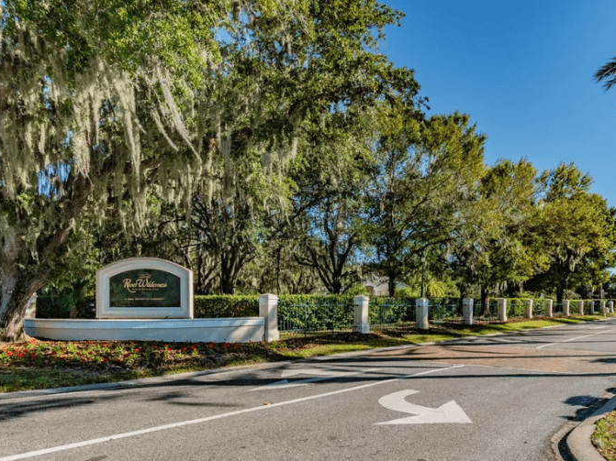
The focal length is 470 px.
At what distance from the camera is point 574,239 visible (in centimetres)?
2972

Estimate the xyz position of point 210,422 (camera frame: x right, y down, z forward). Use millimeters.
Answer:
(-1270, 2560, 6513)

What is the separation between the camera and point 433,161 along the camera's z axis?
23434mm

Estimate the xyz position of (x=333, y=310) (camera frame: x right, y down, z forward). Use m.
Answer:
(1.13, 3.36, 19.88)

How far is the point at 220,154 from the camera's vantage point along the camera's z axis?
14320 millimetres

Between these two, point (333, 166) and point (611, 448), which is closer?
point (611, 448)

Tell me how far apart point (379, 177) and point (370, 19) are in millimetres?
10198

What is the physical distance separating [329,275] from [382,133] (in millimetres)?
10124

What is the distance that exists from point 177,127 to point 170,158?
2.15 metres

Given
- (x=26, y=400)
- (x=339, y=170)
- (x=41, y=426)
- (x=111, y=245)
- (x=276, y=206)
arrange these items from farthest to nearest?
(x=111, y=245)
(x=276, y=206)
(x=339, y=170)
(x=26, y=400)
(x=41, y=426)

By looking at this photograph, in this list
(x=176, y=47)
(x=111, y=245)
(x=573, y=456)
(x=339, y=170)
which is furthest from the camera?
(x=111, y=245)

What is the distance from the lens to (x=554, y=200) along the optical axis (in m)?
31.3

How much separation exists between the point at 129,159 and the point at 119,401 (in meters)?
7.64

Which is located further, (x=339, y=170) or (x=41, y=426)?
(x=339, y=170)

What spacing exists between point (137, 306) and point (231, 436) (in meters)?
11.4

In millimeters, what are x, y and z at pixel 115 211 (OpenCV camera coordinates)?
(-6077, -620, 16023)

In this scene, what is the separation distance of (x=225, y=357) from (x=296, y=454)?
26.9ft

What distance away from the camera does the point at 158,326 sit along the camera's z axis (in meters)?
15.2

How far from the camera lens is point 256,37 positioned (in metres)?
14.5

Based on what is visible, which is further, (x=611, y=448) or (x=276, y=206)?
(x=276, y=206)

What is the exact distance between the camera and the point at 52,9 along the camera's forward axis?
397 inches

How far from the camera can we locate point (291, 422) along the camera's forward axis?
20.9ft

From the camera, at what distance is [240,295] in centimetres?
2008
